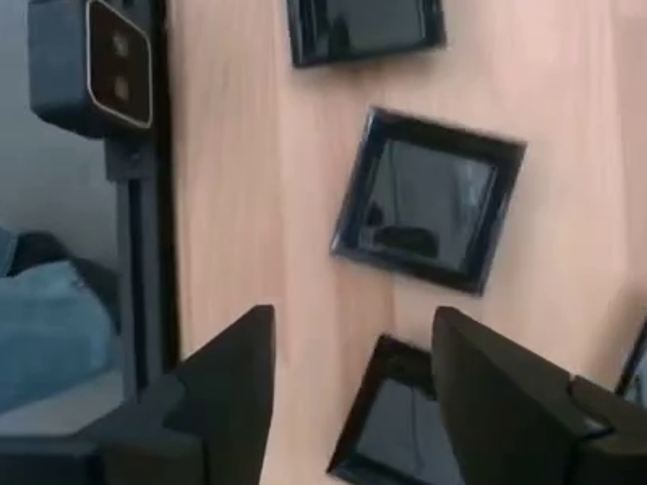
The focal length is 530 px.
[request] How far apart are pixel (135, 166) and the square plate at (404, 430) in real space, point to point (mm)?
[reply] 164 mm.
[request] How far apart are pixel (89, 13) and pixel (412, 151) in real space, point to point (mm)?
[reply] 134 mm.
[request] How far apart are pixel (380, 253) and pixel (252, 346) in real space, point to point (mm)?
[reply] 141 mm.
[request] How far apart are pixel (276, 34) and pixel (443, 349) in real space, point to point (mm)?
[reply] 180 mm.
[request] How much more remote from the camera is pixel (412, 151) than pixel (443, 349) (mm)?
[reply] 113 mm.
